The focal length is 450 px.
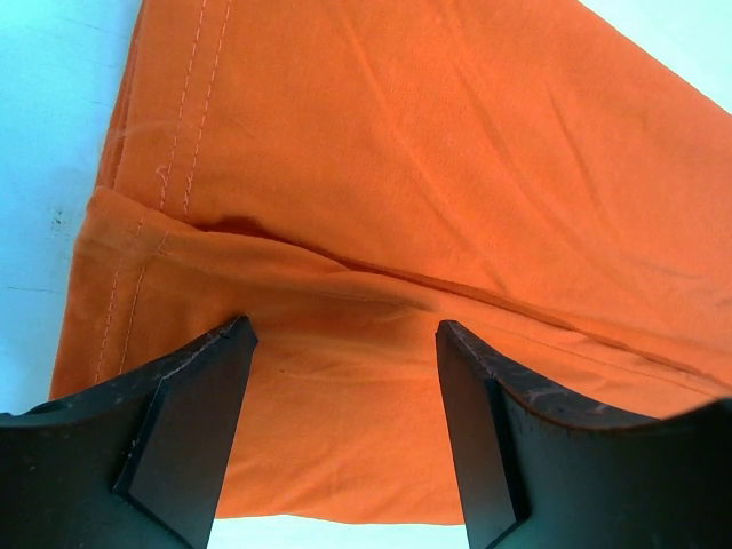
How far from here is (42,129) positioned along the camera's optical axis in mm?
118

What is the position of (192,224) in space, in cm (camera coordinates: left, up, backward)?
(5.0, 1.7, -13.7)

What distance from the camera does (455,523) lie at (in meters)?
0.218

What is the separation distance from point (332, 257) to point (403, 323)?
3.9 centimetres

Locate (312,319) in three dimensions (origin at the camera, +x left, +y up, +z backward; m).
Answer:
(0.016, -0.014, -0.158)

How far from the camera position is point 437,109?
150 mm

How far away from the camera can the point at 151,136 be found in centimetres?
12.5

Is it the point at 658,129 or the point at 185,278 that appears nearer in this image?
the point at 185,278

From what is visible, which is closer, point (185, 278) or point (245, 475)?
point (185, 278)

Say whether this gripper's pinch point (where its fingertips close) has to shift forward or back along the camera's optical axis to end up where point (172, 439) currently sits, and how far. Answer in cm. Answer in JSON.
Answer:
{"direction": "back", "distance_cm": 5.8}

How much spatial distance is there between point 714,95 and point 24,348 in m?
0.275

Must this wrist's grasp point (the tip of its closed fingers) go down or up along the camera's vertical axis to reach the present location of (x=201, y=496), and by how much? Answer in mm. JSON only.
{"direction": "down", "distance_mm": 36}

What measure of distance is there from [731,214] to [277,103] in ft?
0.721

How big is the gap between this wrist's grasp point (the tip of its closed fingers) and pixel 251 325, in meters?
0.031

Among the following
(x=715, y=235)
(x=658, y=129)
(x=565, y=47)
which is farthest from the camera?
(x=715, y=235)

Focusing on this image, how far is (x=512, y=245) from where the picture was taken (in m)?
0.177

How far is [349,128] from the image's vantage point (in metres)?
0.143

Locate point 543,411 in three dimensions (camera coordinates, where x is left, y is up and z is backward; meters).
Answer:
(-0.031, -0.022, -0.073)

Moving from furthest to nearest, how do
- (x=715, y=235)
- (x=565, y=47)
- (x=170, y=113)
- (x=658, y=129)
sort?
(x=715, y=235)
(x=658, y=129)
(x=565, y=47)
(x=170, y=113)

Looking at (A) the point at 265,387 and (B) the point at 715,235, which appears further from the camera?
(B) the point at 715,235

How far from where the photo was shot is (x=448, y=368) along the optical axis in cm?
12.9

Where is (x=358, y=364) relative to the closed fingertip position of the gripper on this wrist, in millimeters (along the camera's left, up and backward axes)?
(-6, -16, -22)

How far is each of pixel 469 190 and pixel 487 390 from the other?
0.305 feet

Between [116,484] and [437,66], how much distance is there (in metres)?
0.142

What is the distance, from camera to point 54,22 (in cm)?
11.2

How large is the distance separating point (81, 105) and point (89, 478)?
3.92 inches

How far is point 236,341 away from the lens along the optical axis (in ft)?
0.446
